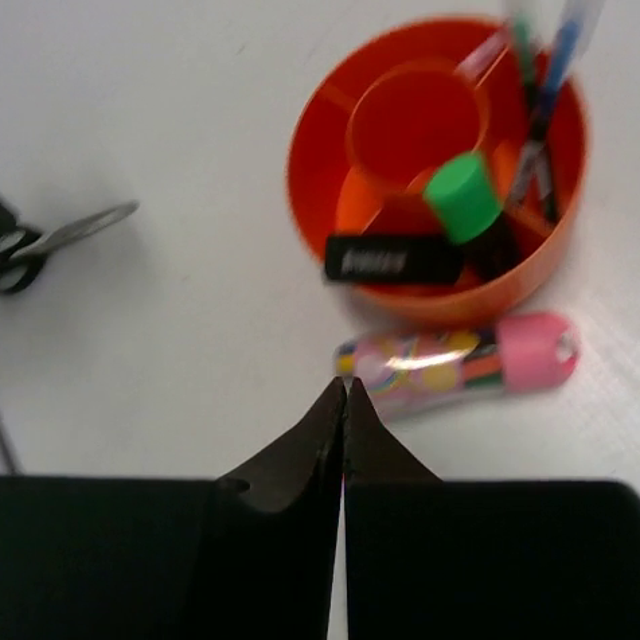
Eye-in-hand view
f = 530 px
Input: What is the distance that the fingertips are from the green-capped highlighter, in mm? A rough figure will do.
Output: 103
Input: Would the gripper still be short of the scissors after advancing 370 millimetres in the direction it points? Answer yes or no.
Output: No
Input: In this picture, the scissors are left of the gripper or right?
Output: left
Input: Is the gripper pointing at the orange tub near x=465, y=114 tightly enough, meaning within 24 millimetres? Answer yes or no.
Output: No
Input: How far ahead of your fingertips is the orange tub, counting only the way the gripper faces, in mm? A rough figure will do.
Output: 156
